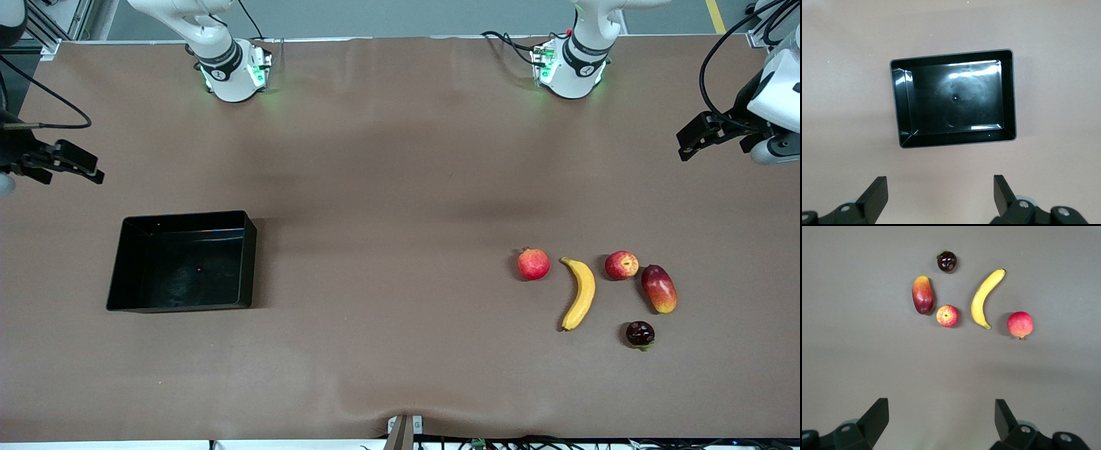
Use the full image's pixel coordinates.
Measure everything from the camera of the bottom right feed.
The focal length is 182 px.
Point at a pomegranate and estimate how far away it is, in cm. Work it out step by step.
Position in the image: (1020, 324)
Endpoints: (1010, 314), (1029, 334)
Apparent size = sqrt((1029 - 1010)^2 + (334 - 314)^2) = 28 px
Actual size ≈ 7.9 cm
Depth = focal length * actual size / apparent size = 182 * 7.9 / 28 = 51.4 cm
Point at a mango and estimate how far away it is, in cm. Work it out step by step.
Position in the image: (922, 294)
Endpoints: (918, 277), (927, 313)
Apparent size = sqrt((927 - 918)^2 + (313 - 277)^2) = 37 px
Actual size ≈ 11.7 cm
Depth = focal length * actual size / apparent size = 182 * 11.7 / 37 = 57.6 cm
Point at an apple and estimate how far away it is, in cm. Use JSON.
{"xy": [946, 315], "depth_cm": 55.8}
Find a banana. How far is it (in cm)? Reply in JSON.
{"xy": [980, 298], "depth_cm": 55.9}
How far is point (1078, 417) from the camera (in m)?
0.61
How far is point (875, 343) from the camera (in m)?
0.66
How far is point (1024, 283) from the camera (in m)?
0.58
